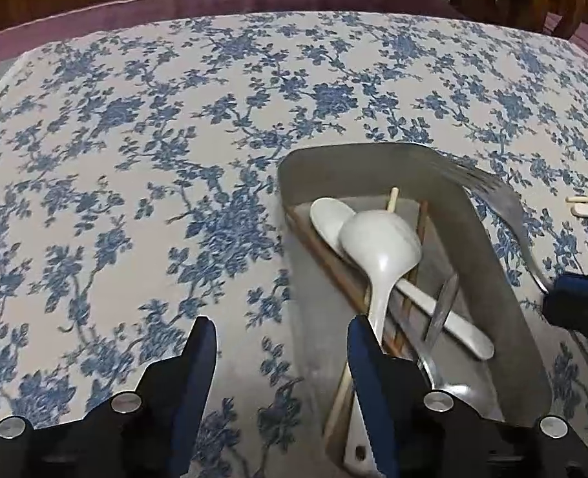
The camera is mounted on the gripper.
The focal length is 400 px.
### Where along the depth axis is point (210, 265), counting from the camera in mm? Tell me briefly.
In camera coordinates, point (210, 265) has a depth of 270 mm.

### How far from the camera would you say point (167, 66) is in mm? Tell me briefly.
The camera is separated from point (167, 66) by 447 mm.

### Which of point (572, 269) and point (47, 377) is at the front, depth-wise? Tell me briefly.
Of point (47, 377) and point (572, 269), the one nearer the lens is point (47, 377).

### What distance is point (423, 439) from the camera at in mm? Tell me briefly.
Relative to the camera, point (423, 439) sits at a depth of 67 mm.

### Report the depth value at point (59, 212). (Unit: mm) Tell me briefly.
Point (59, 212) appears at a camera distance of 296 mm.

### Camera distance of point (95, 245) in mm? Tell me briefly.
The distance between the lens and point (95, 245) is 276 mm.

### Can you measure point (572, 269) to point (210, 265) in mm? Tell me briefly.
Point (572, 269) and point (210, 265) sit about 288 mm from each other.

